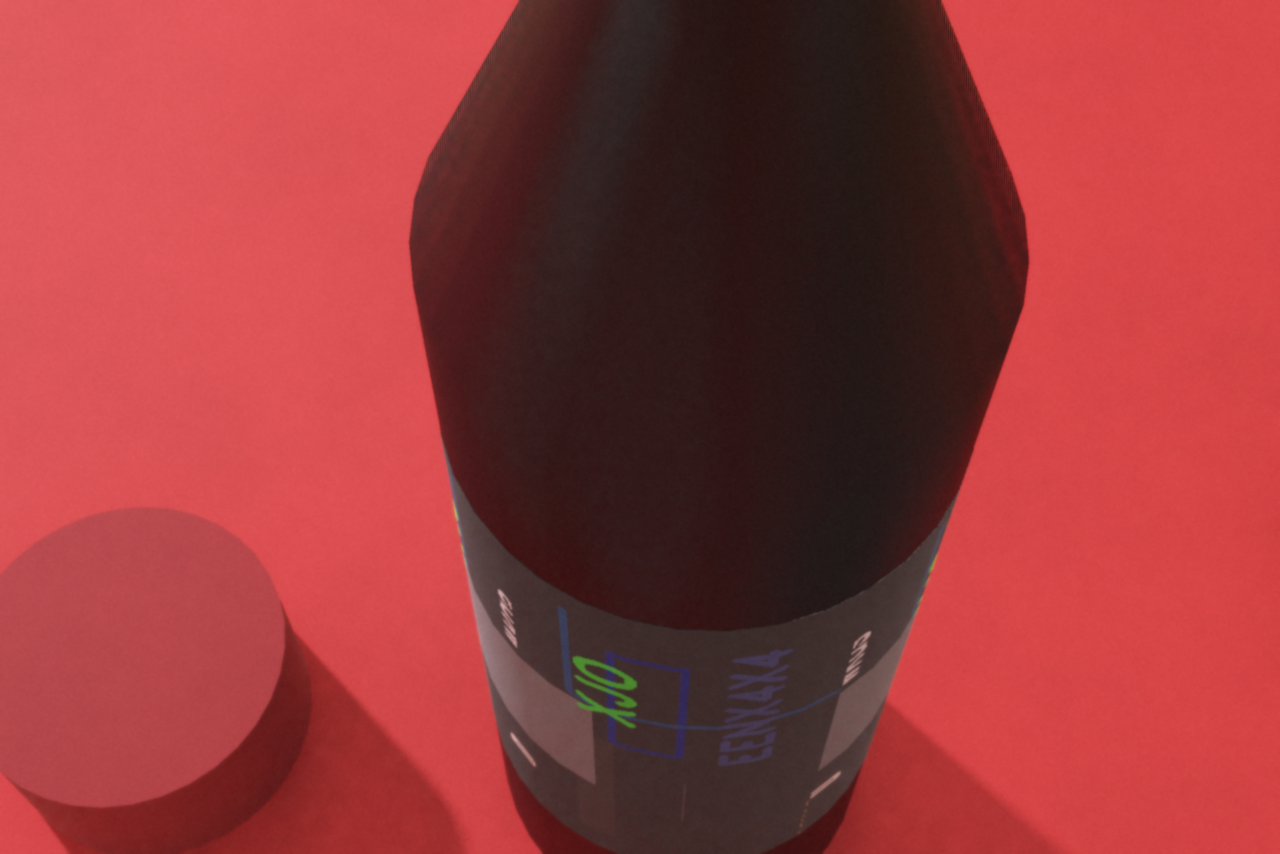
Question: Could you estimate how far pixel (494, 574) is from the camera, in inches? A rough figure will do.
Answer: Around 10 in.

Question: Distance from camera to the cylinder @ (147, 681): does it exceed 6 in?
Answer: yep

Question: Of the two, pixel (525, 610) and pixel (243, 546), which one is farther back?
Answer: Pixel (243, 546) is further.

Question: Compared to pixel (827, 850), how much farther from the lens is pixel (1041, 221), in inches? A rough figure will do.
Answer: Roughly 3 in farther from the camera.

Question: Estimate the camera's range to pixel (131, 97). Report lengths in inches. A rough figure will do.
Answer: It's about 18 in away.

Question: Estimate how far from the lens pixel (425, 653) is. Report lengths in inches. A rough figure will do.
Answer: About 15 in.

